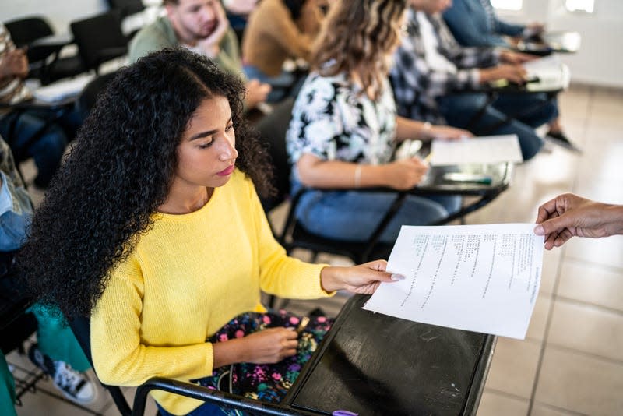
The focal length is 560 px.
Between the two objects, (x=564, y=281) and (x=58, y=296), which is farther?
(x=564, y=281)

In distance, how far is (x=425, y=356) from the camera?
3.35 feet

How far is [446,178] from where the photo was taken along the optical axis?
1768 mm

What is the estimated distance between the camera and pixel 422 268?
3.21ft

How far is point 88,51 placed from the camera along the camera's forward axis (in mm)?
3781

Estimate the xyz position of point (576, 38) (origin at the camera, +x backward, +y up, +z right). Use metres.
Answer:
(-3.13, 0.94, 1.47)

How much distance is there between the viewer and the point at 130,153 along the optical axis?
98 cm

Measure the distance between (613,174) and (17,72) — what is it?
10.3 feet

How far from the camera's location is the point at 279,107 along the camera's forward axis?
77.1 inches

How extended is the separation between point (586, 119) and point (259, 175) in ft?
11.2

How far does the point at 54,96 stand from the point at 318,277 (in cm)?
183

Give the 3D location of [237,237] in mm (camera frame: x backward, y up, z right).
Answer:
(-1215, -63, -159)

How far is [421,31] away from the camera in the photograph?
2.58m

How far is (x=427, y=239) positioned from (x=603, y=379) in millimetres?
1249

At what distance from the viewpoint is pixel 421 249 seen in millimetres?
1017

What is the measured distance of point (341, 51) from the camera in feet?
5.96

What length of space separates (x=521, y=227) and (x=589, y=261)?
172 cm

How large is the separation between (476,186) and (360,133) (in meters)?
0.41

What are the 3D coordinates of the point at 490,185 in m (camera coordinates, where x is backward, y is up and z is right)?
(-1.67, 0.07, 0.53)

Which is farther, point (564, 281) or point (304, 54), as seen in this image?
point (304, 54)

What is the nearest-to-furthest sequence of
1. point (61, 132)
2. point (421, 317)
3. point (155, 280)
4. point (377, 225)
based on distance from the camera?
point (421, 317) < point (155, 280) < point (377, 225) < point (61, 132)

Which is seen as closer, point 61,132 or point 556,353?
point 556,353

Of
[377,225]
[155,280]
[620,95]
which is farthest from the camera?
[620,95]
